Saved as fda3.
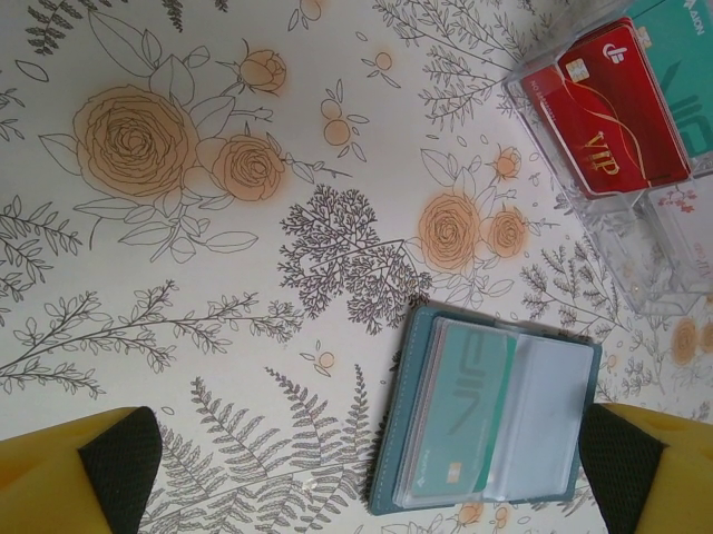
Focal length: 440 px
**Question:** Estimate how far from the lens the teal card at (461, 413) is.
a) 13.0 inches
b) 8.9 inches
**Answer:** b) 8.9 inches

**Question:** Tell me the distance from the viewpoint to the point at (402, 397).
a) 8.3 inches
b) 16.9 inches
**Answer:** a) 8.3 inches

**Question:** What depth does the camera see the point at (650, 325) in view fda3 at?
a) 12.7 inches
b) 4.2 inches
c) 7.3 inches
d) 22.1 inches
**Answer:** a) 12.7 inches

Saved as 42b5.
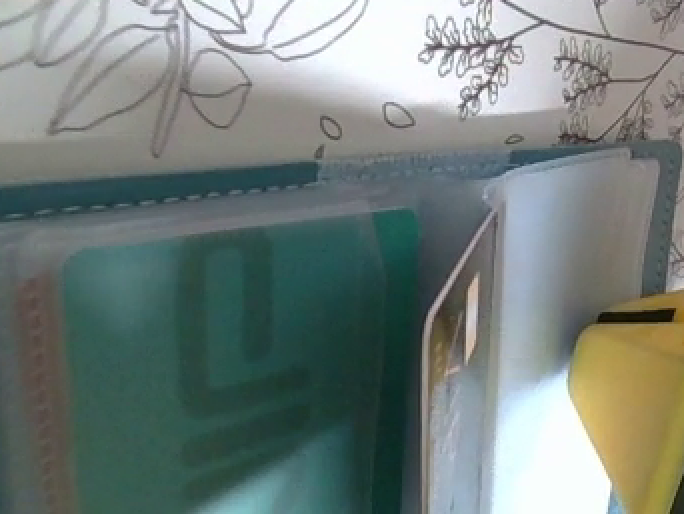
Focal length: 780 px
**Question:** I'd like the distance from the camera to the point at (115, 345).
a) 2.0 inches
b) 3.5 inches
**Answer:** b) 3.5 inches

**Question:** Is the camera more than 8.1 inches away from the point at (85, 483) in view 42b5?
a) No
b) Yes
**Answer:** a) No

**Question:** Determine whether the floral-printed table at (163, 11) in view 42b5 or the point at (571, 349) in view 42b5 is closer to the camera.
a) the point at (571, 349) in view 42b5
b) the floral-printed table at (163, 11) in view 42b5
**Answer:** b) the floral-printed table at (163, 11) in view 42b5

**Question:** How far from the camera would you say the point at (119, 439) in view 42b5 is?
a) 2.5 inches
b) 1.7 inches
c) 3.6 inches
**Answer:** c) 3.6 inches

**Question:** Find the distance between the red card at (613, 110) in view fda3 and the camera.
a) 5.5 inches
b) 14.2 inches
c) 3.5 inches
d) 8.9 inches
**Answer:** d) 8.9 inches

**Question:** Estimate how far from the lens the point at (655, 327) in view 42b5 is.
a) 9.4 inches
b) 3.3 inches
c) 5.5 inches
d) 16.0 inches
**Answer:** c) 5.5 inches

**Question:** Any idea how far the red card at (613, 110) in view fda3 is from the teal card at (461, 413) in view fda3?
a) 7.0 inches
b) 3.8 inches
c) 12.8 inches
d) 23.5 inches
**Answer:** a) 7.0 inches

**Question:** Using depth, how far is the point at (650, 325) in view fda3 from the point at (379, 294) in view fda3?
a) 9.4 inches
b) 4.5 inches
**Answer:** a) 9.4 inches

